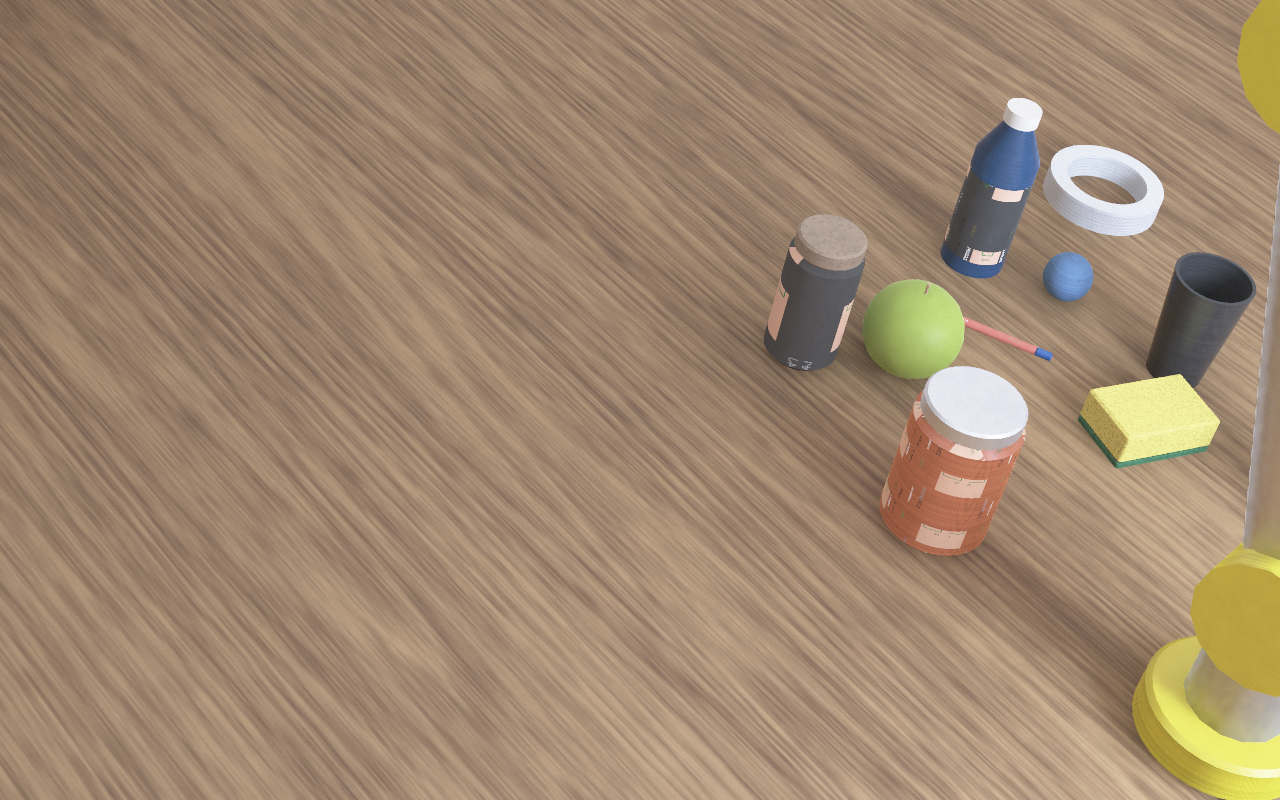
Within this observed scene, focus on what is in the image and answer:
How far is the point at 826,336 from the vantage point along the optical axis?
5.392 feet

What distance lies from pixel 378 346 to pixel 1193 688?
65.5 cm

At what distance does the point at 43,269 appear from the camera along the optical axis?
1.60 meters

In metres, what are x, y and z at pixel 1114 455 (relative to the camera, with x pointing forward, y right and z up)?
(1.648, 0.377, -0.044)

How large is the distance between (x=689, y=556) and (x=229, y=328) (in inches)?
15.73

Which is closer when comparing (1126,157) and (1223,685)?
(1223,685)

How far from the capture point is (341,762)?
1306mm

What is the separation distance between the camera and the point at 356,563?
1.43m

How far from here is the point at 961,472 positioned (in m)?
1.48

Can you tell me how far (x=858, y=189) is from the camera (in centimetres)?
187.7

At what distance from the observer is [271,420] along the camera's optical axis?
152.3 centimetres

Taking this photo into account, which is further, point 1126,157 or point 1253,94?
point 1126,157

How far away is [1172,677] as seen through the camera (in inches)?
56.71

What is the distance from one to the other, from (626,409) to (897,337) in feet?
0.74

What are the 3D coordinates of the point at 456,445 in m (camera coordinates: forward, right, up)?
(1.537, -0.136, -0.034)

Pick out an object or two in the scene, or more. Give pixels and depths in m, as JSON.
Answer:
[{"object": "ball", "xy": [1068, 276], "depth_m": 1.776}, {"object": "jar", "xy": [816, 292], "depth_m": 1.612}]

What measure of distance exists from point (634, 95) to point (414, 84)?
20.5 centimetres

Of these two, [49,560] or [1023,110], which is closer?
[49,560]
